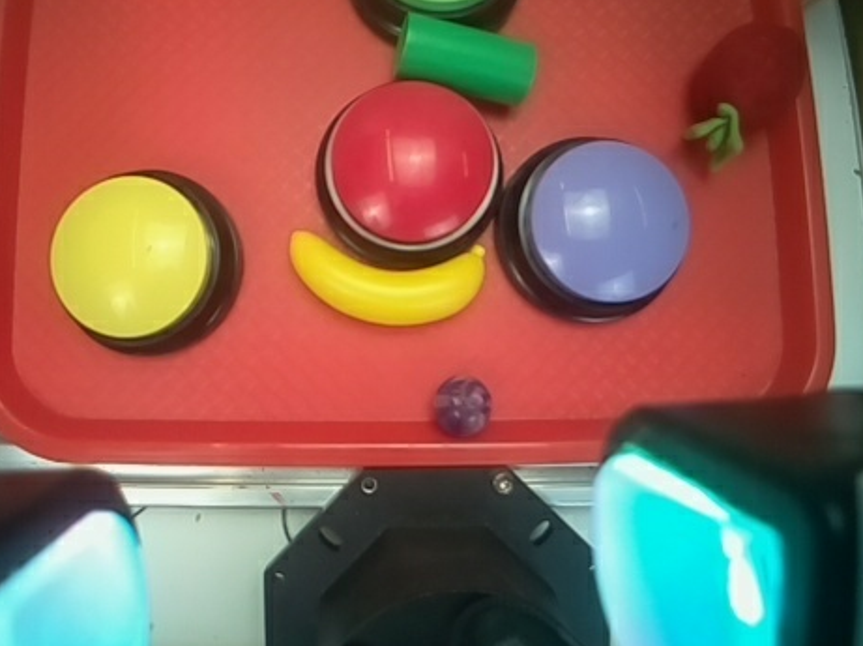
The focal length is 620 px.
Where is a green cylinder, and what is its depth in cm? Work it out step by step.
Location: (468, 60)
Edges: (397, 43), (533, 78)
Apparent span = √((533 − 397)² + (78 − 43)²) = 140 px
Physical span ≈ 6.2 cm
Depth = focal length × physical span / apparent span = 620 × 6.2 / 140 = 27.5 cm
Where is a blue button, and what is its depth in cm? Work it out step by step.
Location: (599, 220)
Edges: (603, 141), (603, 315)
Apparent span = 315 − 141 = 174 px
Physical span ≈ 7.5 cm
Depth = focal length × physical span / apparent span = 620 × 7.5 / 174 = 26.7 cm
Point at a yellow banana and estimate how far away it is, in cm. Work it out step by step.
Location: (380, 283)
Edges: (297, 274), (480, 290)
Apparent span = √((480 − 297)² + (290 − 274)²) = 184 px
Physical span ≈ 8.1 cm
Depth = focal length × physical span / apparent span = 620 × 8.1 / 184 = 27.3 cm
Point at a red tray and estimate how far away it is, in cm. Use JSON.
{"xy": [184, 12], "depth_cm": 29.9}
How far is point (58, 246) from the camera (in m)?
0.258
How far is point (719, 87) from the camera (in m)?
0.275
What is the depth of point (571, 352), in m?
0.289
